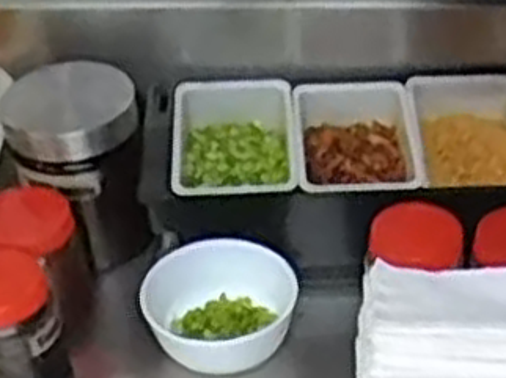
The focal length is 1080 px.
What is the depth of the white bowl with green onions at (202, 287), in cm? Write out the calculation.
Edge pixels: (138, 300), (298, 300)
Physical span: about 11.2 cm
Span in pixels = 298 - 138 = 160 px
Distance from the camera = focal length * physical span / span in pixels = 1080 * 11.2 / 160 = 75.6 cm
